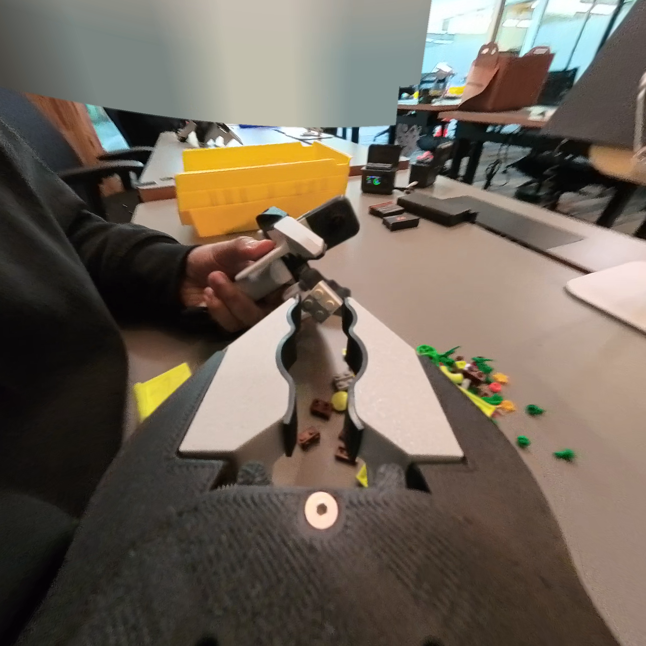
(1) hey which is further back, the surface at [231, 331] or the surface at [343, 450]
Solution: the surface at [231, 331]
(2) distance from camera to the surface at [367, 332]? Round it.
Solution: around 10 centimetres
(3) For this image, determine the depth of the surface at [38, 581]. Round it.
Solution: around 11 centimetres
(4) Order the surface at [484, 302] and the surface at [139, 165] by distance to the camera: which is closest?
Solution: the surface at [484, 302]
